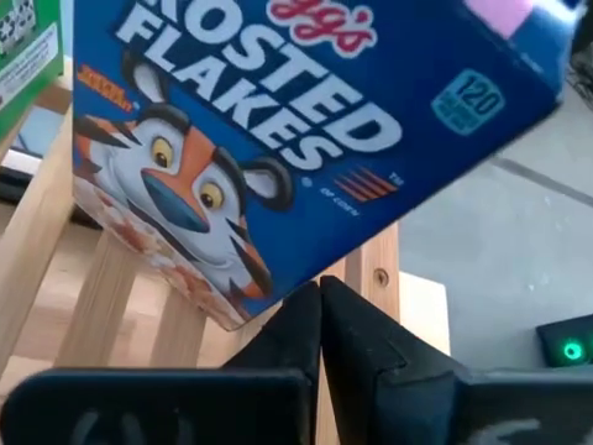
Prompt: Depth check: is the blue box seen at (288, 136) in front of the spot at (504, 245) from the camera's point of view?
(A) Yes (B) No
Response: (A)

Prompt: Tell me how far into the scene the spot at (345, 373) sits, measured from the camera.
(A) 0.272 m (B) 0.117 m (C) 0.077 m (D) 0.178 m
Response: (C)

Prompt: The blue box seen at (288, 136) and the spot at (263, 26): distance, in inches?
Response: 0.7 in

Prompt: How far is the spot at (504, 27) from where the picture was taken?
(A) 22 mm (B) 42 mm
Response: (B)

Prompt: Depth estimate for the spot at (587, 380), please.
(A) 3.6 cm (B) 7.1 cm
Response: (A)

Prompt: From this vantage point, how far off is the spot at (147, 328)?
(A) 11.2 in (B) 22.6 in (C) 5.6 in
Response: (A)

